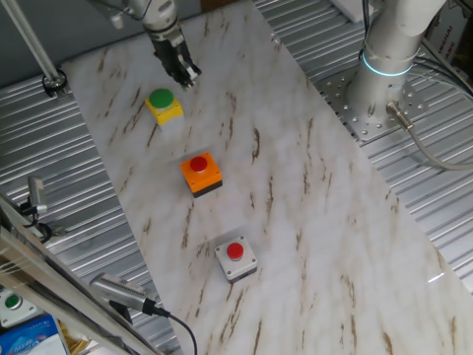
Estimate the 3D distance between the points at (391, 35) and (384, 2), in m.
0.071
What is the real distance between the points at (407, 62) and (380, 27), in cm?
12.2
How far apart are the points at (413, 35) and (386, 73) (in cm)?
12.0
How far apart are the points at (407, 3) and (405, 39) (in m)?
0.113
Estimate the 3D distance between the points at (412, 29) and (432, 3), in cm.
6.7
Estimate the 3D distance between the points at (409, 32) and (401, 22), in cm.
4.0
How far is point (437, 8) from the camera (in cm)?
93.9
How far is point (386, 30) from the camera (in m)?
0.988
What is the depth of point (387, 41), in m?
1.009
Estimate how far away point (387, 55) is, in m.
1.039
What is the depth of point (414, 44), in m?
1.020
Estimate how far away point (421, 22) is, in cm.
95.5
